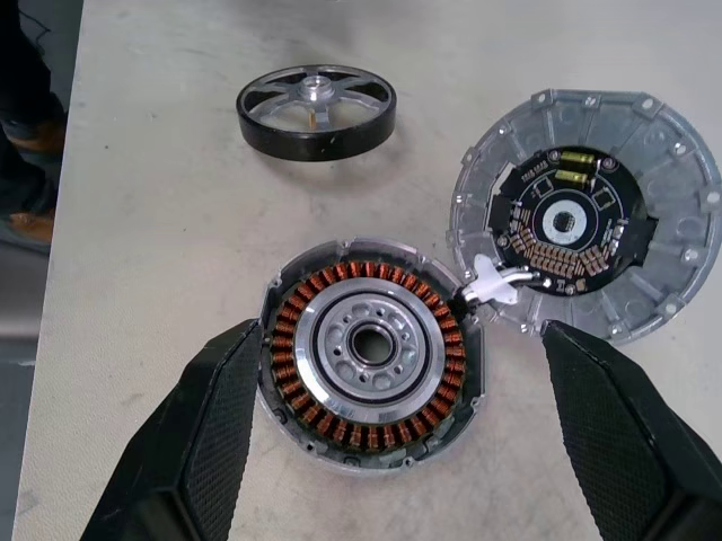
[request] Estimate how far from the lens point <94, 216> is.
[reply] It's roughly 21.0 centimeters from the lens.
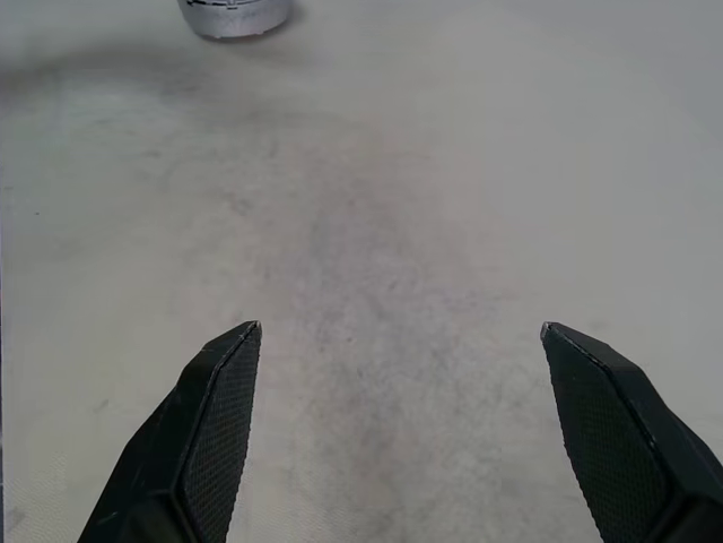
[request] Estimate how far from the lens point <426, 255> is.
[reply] It's roughly 23.3 centimeters from the lens.
